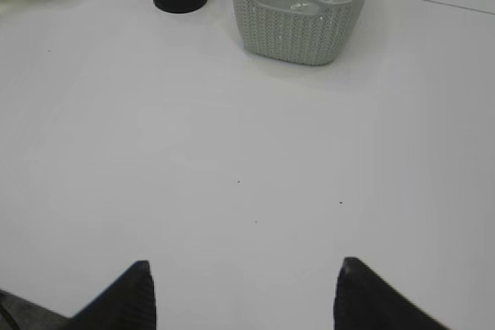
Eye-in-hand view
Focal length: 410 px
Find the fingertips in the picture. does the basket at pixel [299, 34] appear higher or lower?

Higher

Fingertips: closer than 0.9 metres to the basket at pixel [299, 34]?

Yes

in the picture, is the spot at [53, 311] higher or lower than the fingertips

Lower

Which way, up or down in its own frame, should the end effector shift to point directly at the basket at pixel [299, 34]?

Up

